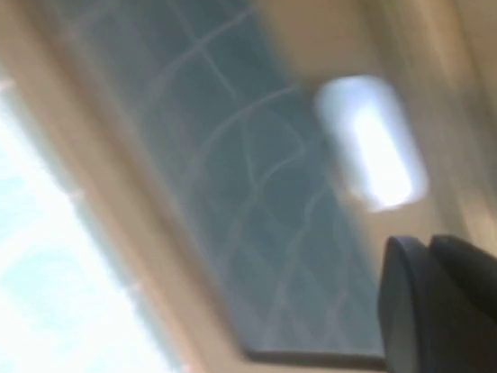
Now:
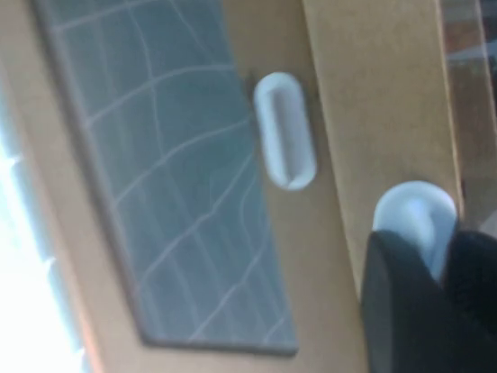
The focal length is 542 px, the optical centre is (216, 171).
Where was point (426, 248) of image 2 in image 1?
moved
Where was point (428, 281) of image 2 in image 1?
on the gripper
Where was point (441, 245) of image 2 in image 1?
moved
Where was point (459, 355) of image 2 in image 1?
on the gripper
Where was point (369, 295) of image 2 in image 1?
on the gripper
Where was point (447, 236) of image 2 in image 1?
moved
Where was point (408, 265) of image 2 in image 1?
on the gripper
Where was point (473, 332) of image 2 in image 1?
on the gripper
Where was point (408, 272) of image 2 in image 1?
on the gripper
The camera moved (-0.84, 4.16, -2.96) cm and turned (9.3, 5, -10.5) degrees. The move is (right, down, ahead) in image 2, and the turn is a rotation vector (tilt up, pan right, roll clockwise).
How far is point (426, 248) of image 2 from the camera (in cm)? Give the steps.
Same point in image 1: it moved, so can't triangulate
Estimated depth: about 11.2 cm
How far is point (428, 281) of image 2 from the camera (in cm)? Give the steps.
Same point in image 1: it moves with the camera, so can't triangulate
Estimated depth: about 8.9 cm
